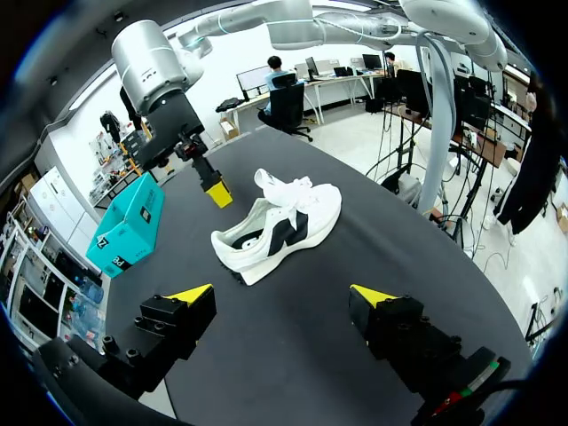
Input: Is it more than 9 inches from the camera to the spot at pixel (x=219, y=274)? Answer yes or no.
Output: yes
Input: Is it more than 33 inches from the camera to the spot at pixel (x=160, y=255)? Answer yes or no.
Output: no
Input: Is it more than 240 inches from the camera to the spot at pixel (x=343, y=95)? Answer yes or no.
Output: no
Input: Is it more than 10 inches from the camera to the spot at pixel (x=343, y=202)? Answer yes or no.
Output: yes
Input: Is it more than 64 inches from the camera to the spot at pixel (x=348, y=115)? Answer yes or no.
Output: yes
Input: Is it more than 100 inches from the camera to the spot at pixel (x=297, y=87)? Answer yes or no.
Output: no
